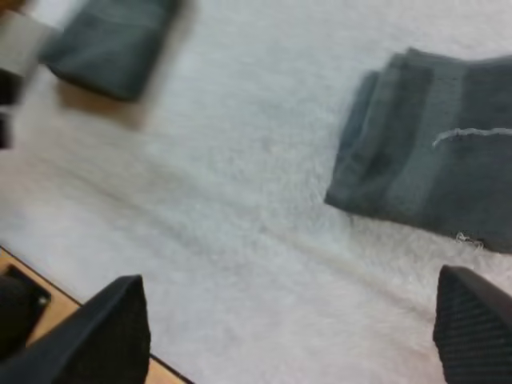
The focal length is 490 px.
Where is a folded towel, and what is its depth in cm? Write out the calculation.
Position in the image: (432, 172)
Endpoints: (417, 227), (429, 53)
Span in pixels = √((429 − 417)² + (227 − 53)²) = 174 px
Actual span ≈ 15.8 cm
Distance = focal length × actual span / span in pixels = 490 × 15.8 / 174 = 44.5 cm
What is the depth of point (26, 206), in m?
0.57
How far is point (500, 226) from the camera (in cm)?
38.5
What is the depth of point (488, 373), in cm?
8.8
